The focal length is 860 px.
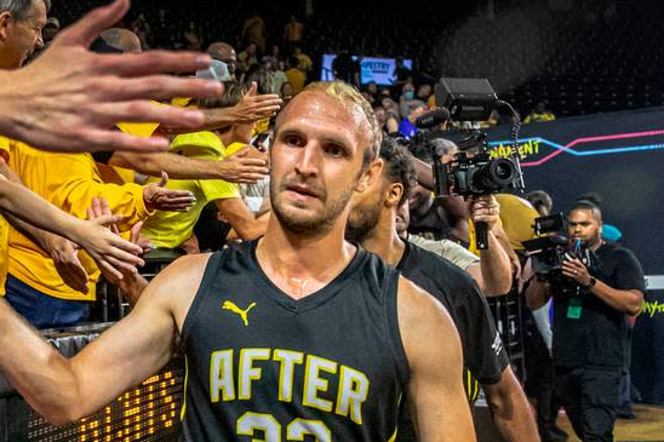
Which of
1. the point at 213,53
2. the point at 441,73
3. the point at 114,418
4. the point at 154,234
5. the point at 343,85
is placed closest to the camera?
the point at 343,85

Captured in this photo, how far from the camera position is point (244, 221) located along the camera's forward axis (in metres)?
4.35

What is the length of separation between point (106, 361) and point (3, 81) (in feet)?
2.96

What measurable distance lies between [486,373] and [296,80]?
11.7 meters

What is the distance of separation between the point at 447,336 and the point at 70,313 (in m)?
2.17

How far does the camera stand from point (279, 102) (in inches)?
146

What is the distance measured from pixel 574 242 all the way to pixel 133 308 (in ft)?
14.8

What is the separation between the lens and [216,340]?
189 cm

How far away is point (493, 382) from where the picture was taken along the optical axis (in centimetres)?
291

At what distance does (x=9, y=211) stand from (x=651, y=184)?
25.8ft

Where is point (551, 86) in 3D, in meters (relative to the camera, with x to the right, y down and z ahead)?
(4.95, -3.02, 20.82)

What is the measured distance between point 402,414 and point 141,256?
3.41 ft

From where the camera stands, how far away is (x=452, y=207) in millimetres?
5358

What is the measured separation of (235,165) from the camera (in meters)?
3.57

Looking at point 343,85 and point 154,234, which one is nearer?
point 343,85

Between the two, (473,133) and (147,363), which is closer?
(147,363)

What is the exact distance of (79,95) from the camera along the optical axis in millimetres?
1101

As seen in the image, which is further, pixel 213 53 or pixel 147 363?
pixel 213 53

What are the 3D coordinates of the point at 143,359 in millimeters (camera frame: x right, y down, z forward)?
(-435, 319, 1925)

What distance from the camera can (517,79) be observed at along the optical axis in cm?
2081

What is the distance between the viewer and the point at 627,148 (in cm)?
939

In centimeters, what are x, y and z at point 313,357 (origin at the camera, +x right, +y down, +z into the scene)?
(-4, 30, 186)

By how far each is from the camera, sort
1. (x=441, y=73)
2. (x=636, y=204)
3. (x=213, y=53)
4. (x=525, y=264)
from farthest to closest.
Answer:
(x=441, y=73) > (x=636, y=204) > (x=525, y=264) > (x=213, y=53)
